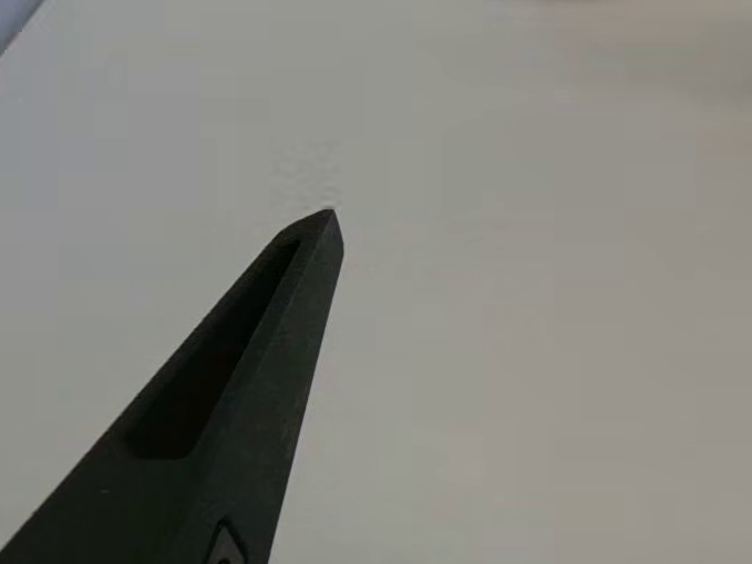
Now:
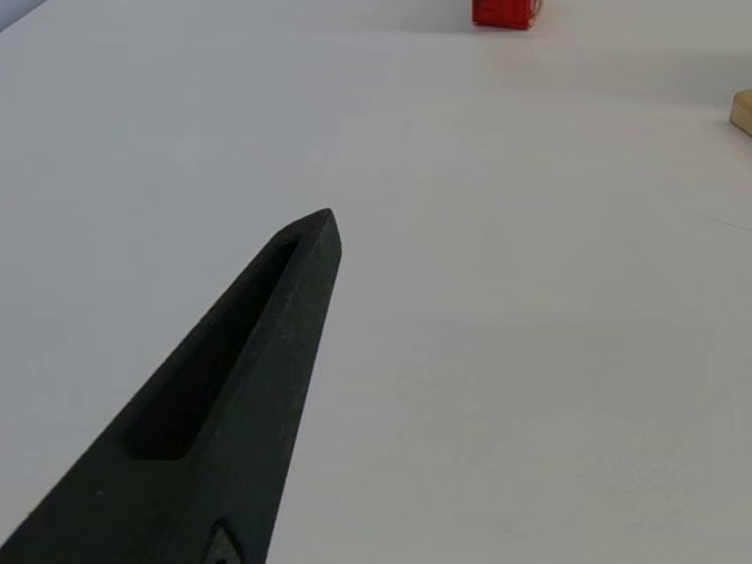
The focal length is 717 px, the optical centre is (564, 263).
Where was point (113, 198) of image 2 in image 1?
[176, 241]
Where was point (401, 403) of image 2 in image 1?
[466, 513]
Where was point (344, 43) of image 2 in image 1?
[394, 13]
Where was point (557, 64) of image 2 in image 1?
[626, 42]
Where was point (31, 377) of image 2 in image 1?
hidden
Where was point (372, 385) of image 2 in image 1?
[438, 488]
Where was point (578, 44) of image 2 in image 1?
[650, 10]
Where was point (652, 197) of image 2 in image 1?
[724, 244]
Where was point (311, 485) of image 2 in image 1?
out of view
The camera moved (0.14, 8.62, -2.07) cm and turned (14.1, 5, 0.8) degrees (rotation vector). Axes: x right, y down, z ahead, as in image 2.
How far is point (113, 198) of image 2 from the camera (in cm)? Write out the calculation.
Same point in image 1: (176, 241)
Lens distortion: small
Corrected for the turn = (176, 241) rotated by (-14.1, -5, -0.8) degrees = (81, 430)
Shift in y = 430 - 198 = 232 px
Pixels from centre = 430 - 263 = 167 px
Depth = (focal length × move down - pixels from centre × move ahead) / shift = (717 × 8.62 - 167 × (-2.07)) / 232 = (6180.54 - (-345.69)) / 232 = 6526.23 / 232 = 28.1 cm
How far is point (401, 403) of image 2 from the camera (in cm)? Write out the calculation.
Same point in image 1: (466, 513)
Lens distortion: small
Corrected for the turn = (466, 513) rotated by (-14.1, -5, -0.8) degrees = (389, 743)
Shift in y = 743 - 403 = 340 px
Pixels from centre = 743 - 263 = 480 px
Depth = (focal length × move down - pixels from centre × move ahead) / shift = (717 × 8.62 - 480 × (-2.07)) / 340 = (6180.54 - (-993.6)) / 340 = 7174.14 / 340 = 21.1 cm
